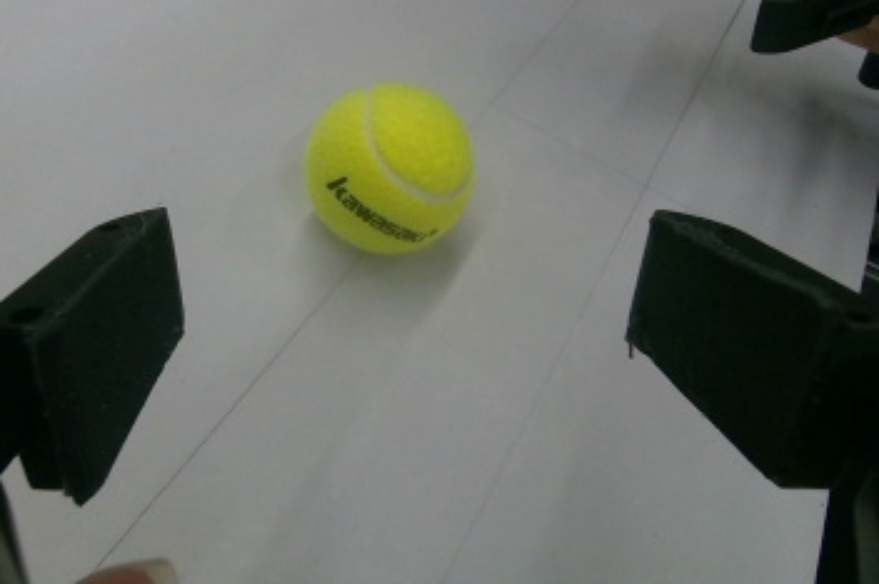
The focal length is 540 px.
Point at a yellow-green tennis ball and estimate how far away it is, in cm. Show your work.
Pixel: (388, 150)
Endpoints: (305, 169), (473, 169)
Size in the image = 473 - 305 = 168 px
True size ≈ 6.3 cm
Depth = focal length · true size / size in the image = 540 · 6.3 / 168 = 20.2 cm
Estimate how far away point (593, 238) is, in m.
0.257
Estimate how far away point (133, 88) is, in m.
0.270
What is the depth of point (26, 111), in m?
0.254
